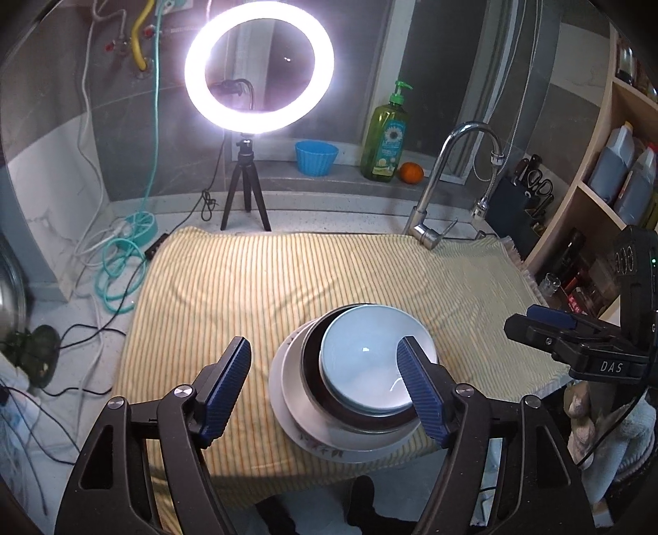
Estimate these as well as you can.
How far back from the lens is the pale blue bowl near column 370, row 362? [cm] Approximately 21.3 cm.
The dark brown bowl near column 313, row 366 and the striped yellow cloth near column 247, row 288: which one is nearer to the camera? The dark brown bowl.
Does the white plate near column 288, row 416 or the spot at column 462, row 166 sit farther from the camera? The spot at column 462, row 166.
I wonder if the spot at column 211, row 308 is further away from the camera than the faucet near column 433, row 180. No.
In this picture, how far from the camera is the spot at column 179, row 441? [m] Approximately 0.050 m.
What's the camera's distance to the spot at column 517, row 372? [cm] Approximately 34.1 cm.
